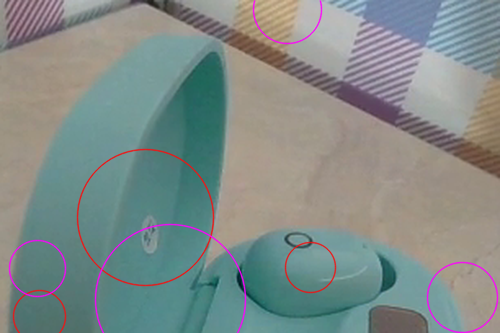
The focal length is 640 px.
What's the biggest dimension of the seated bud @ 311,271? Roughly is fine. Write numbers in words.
Two centimetres.
